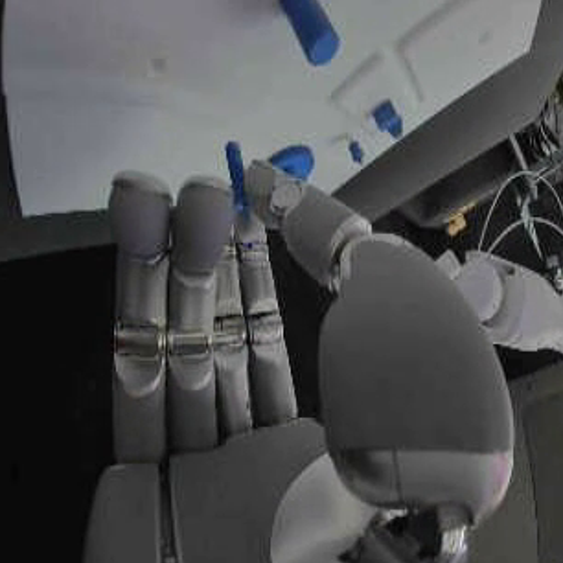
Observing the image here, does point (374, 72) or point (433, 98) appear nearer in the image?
point (374, 72)

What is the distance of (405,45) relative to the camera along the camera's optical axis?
15.0 centimetres

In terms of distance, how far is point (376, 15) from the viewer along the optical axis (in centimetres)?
12.4

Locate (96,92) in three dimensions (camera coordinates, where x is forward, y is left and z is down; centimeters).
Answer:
(10.3, 10.8, -8.6)

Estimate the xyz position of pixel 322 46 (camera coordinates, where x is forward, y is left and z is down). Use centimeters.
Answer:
(8.8, -1.7, -8.2)

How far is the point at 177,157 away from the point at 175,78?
0.070 m

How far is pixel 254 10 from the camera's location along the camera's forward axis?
4.12 inches

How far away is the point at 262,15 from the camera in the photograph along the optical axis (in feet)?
0.358

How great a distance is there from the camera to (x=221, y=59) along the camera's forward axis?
0.127 metres

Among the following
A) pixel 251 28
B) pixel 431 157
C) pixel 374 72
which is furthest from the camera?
pixel 431 157

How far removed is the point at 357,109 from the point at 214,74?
14.7cm

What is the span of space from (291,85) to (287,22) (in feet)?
0.160

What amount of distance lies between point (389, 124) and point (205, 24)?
0.185m

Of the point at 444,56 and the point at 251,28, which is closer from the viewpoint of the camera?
the point at 251,28

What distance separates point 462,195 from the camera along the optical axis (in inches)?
41.51

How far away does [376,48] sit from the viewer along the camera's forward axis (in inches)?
5.95

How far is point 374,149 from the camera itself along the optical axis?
31.2 cm

